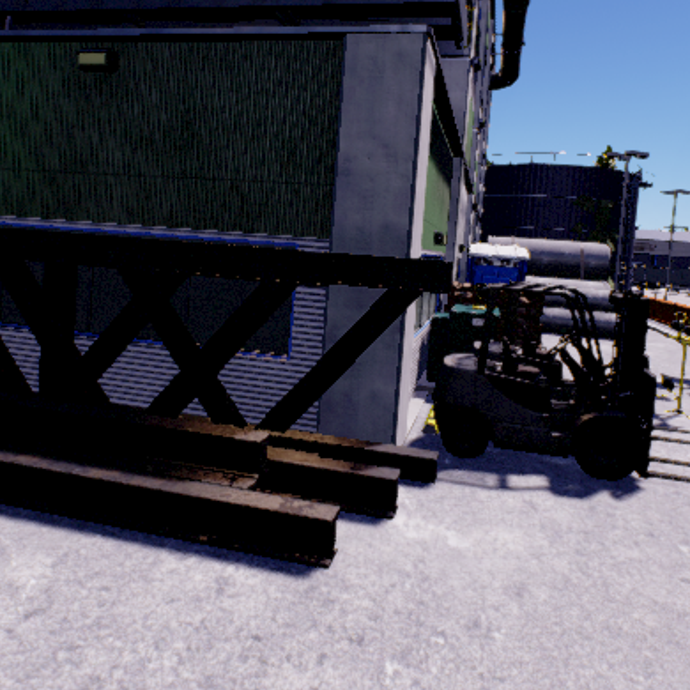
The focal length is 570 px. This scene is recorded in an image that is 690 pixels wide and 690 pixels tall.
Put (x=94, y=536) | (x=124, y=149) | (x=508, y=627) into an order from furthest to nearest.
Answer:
(x=124, y=149), (x=94, y=536), (x=508, y=627)

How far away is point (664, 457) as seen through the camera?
25.9 feet

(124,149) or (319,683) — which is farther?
(124,149)

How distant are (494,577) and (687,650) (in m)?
1.35

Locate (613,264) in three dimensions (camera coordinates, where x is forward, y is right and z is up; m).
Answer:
(54.17, 26.45, 8.16)

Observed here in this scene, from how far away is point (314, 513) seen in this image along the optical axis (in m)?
4.73

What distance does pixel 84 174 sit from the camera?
767 cm

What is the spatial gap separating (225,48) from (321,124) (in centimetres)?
164

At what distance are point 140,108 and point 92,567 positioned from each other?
5.60 meters

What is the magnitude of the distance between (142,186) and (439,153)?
18.7ft

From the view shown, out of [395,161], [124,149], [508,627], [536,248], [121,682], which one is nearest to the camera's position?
[121,682]

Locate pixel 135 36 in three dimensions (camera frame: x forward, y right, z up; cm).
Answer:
(697, -270, 400)

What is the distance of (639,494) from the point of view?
258 inches

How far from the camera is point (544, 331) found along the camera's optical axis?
20916 millimetres

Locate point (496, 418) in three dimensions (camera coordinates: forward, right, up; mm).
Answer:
(7179, 1907, -872)

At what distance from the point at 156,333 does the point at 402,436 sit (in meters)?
3.60

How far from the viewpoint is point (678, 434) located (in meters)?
9.02

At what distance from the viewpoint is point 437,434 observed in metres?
8.24

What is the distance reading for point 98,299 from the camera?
8.03 metres

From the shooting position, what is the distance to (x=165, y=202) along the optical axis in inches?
292

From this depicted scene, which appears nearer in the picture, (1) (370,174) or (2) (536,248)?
(1) (370,174)

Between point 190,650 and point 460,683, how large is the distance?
5.42 feet

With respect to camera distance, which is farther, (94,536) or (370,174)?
(370,174)
